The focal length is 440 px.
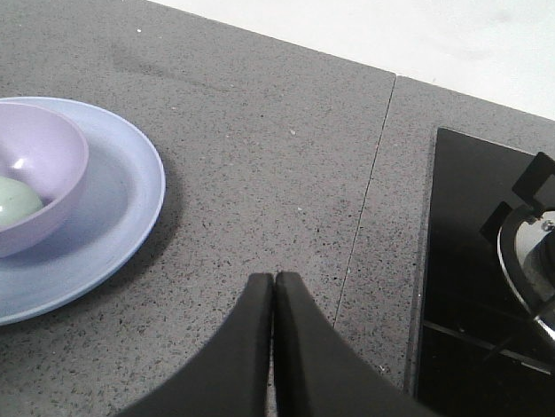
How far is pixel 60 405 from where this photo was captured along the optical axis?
0.257 meters

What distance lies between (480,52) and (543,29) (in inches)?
2.65

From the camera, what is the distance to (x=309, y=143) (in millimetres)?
453

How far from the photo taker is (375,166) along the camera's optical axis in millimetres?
444

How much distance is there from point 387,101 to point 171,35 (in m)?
0.285

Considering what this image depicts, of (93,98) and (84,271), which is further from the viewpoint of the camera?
(93,98)

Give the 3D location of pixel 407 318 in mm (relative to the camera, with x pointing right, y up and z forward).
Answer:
(96, -81, 328)

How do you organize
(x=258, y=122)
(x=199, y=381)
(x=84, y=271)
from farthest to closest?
(x=258, y=122), (x=84, y=271), (x=199, y=381)

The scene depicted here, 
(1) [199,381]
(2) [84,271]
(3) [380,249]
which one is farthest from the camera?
(3) [380,249]

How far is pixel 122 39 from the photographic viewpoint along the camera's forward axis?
53.6cm

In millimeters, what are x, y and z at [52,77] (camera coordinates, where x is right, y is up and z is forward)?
(-239, 140, 464)

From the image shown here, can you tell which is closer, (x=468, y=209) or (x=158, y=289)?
(x=158, y=289)

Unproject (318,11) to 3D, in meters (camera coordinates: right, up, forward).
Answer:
(0.053, 0.256, 0.564)

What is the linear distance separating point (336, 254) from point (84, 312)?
7.50 inches

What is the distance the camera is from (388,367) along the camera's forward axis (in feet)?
0.987

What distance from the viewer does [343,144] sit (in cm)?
46.2

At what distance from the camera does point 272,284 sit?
4.32 inches

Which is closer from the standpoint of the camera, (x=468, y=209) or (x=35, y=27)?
(x=468, y=209)

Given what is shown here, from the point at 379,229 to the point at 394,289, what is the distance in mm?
61

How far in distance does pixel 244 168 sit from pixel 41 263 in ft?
0.608

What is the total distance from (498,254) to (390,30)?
310 mm

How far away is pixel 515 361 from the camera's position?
1.045 feet

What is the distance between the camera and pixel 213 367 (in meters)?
0.073
